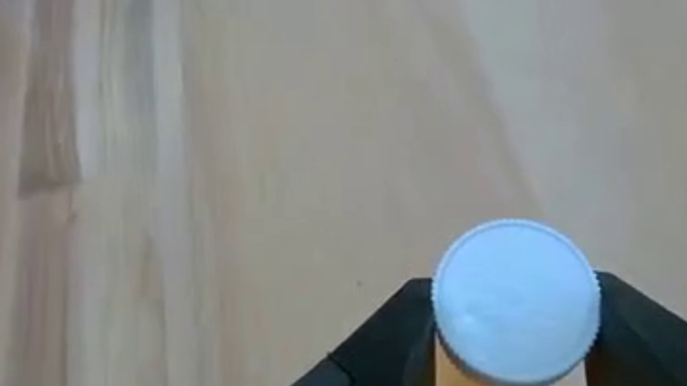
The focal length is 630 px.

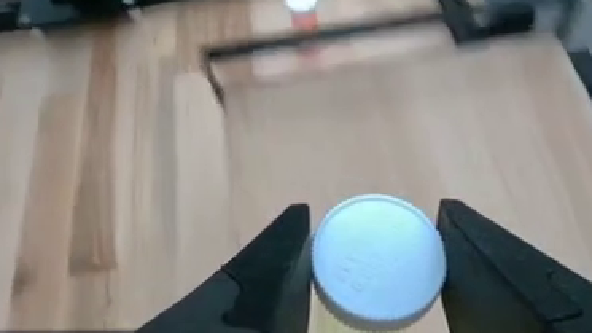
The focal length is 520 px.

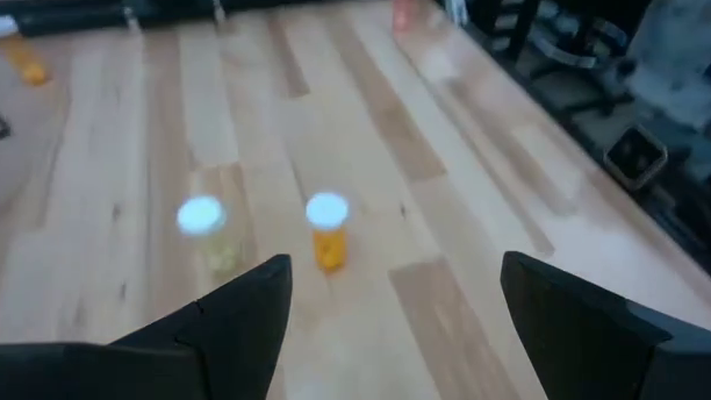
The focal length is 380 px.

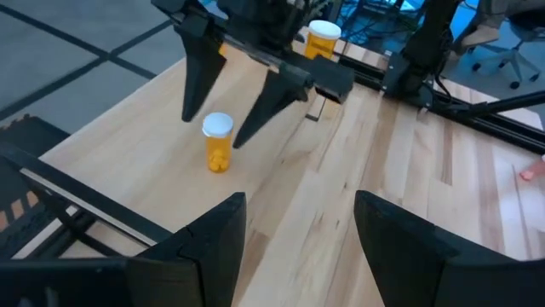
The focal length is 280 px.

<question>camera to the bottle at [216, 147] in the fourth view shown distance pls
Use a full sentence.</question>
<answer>Seen from the camera, the bottle at [216, 147] in the fourth view shown lies at a depth of 25.1 centimetres.</answer>
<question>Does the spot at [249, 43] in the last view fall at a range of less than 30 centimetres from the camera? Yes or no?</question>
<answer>Yes.</answer>
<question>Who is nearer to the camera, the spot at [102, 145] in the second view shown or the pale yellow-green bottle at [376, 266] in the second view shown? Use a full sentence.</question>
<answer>When the spot at [102, 145] in the second view shown and the pale yellow-green bottle at [376, 266] in the second view shown are compared by distance to the camera, the closer is the pale yellow-green bottle at [376, 266] in the second view shown.</answer>
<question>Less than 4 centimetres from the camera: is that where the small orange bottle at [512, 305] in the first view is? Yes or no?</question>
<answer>No.</answer>
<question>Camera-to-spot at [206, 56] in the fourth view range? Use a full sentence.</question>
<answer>From where the picture was taken, the spot at [206, 56] in the fourth view is about 23.7 centimetres away.</answer>
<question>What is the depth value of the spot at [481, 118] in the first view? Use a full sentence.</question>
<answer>The range from the camera to the spot at [481, 118] in the first view is 20.8 centimetres.</answer>
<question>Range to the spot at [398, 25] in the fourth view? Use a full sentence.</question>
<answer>The distance from the camera to the spot at [398, 25] in the fourth view is 276.1 centimetres.</answer>
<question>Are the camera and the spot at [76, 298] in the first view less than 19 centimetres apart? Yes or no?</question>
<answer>No.</answer>
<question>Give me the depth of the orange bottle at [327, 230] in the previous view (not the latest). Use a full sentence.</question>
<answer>Looking through the camera, the orange bottle at [327, 230] in the previous view (not the latest) is about 23.6 centimetres away.</answer>
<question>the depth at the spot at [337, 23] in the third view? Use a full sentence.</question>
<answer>The z-distance from the camera to the spot at [337, 23] in the third view is 51.9 centimetres.</answer>
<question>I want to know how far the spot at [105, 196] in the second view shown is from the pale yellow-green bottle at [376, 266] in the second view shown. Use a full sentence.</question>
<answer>The spot at [105, 196] in the second view shown and the pale yellow-green bottle at [376, 266] in the second view shown sit about 38.8 centimetres from each other.</answer>
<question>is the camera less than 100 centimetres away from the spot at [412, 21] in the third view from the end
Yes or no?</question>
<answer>Yes.</answer>
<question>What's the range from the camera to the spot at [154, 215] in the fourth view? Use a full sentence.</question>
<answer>The distance between the camera and the spot at [154, 215] in the fourth view comes out to 24.3 centimetres.</answer>
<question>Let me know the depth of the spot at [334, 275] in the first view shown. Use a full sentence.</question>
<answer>In camera coordinates, the spot at [334, 275] in the first view shown has a depth of 19.1 centimetres.</answer>
